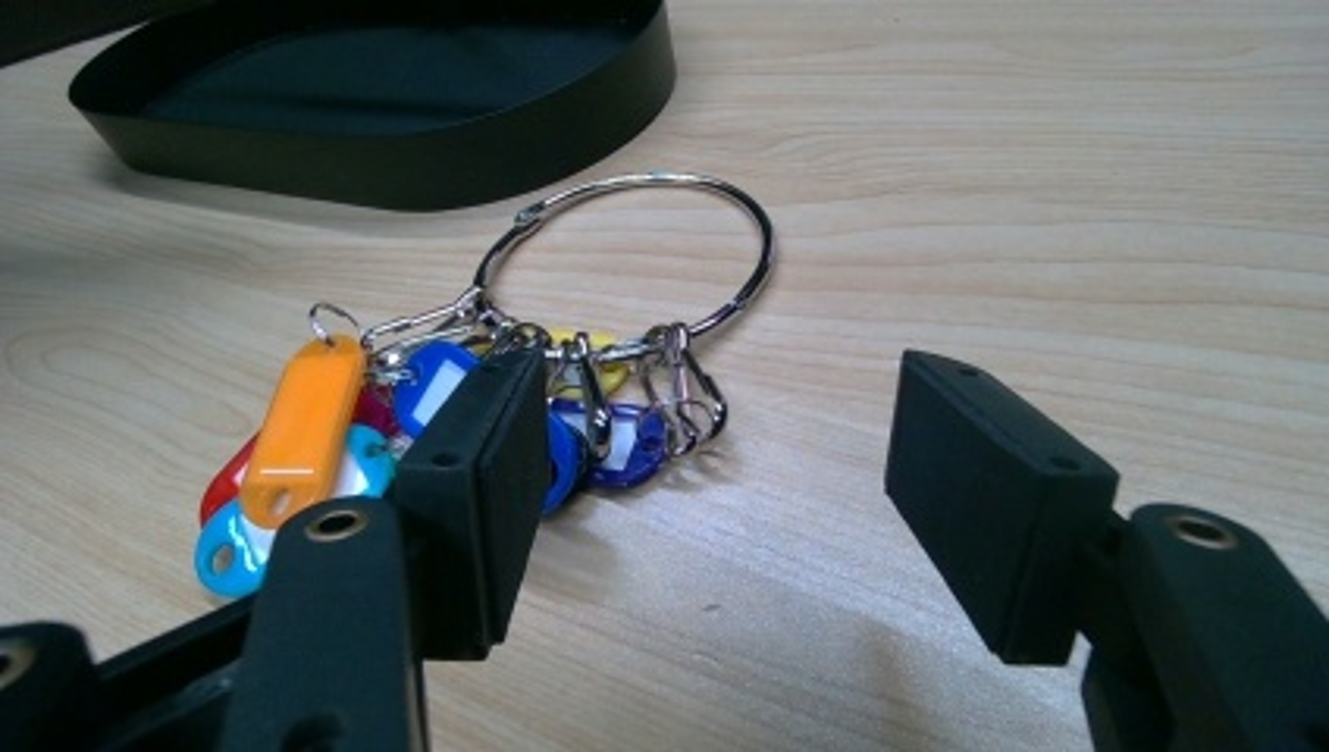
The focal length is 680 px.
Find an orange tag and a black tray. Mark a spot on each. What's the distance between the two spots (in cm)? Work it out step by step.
Orange tag: pixel (302, 433), depth ≈ 14.9 cm
Black tray: pixel (421, 104), depth ≈ 29.7 cm
Gap in the image plane ≈ 13.4 cm
Depth gap = 29.7 - 14.9 = 14.8 cm
Total distance = √(gap in the image plane² + depth gap²) = √(13.4² + 14.8²) = 20.0 cm
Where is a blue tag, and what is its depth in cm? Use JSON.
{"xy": [637, 449], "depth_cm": 14.8}
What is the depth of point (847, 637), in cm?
12.1
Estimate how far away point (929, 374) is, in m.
0.09
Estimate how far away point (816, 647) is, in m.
0.12
